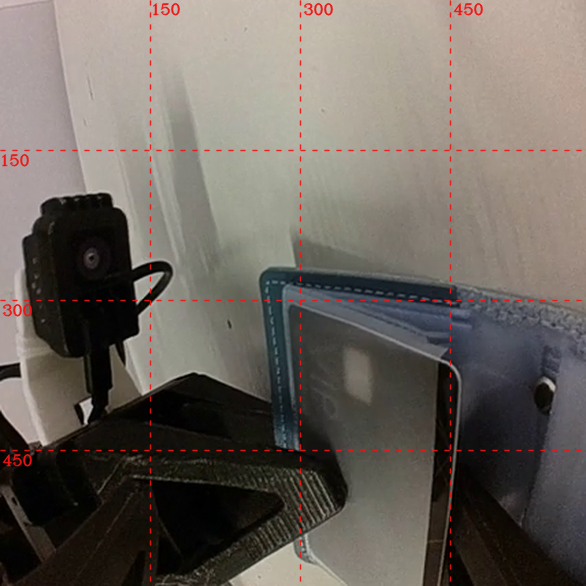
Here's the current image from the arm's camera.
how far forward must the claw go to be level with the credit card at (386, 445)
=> 0.3 inches.
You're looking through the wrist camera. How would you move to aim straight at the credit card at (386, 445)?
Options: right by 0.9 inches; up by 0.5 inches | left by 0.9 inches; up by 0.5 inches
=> right by 0.9 inches; up by 0.5 inches
